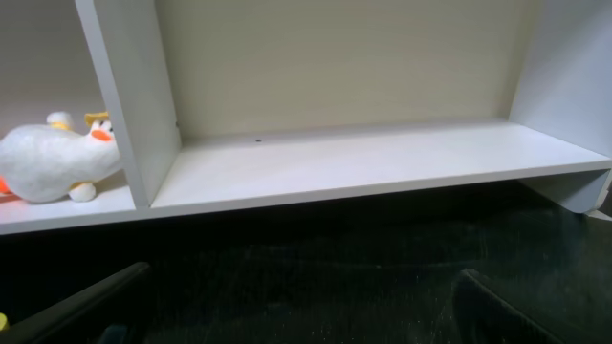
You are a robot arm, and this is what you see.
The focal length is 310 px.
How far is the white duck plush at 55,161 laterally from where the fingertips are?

Left: 23.1 centimeters

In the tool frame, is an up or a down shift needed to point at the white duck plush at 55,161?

Down

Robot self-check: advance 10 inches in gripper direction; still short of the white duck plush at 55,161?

No

